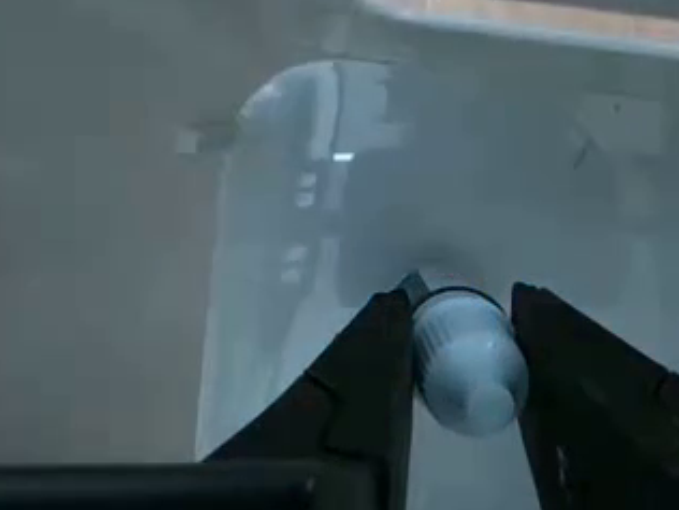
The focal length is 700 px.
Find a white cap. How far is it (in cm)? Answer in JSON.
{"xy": [473, 371], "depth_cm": 8.5}
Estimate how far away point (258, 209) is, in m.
0.123
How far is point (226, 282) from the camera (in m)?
0.126
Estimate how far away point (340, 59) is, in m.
0.121
